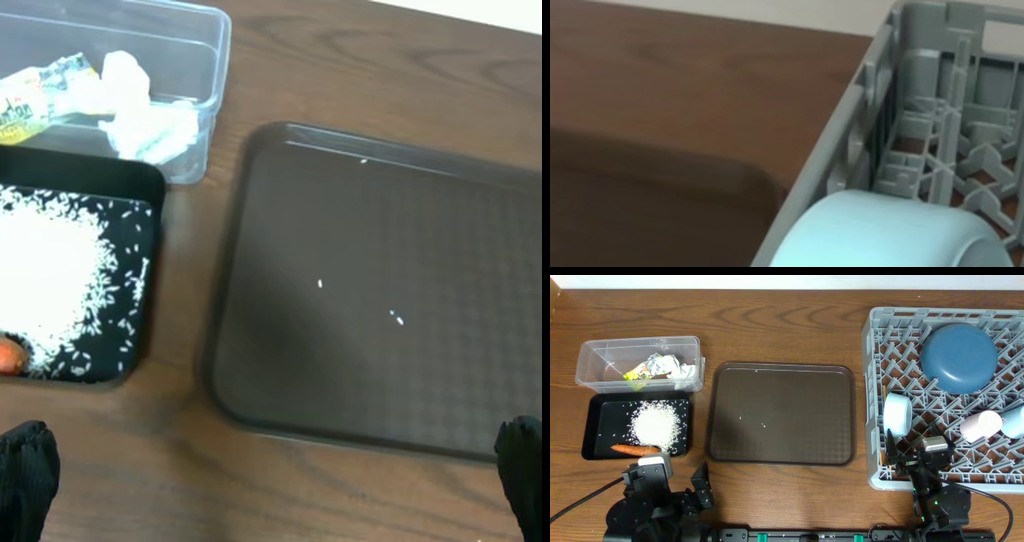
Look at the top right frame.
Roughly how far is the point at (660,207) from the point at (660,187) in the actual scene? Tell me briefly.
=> About 21 millimeters apart.
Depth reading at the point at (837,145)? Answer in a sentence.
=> The depth is 262 millimeters.
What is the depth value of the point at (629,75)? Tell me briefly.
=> Roughly 540 millimeters from the viewpoint.
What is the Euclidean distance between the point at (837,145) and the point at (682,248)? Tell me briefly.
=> Around 136 millimeters, point to point.
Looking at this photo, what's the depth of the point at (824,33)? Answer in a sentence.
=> I'd estimate 620 millimeters.
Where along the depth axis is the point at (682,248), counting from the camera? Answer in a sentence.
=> It's about 351 millimeters away.
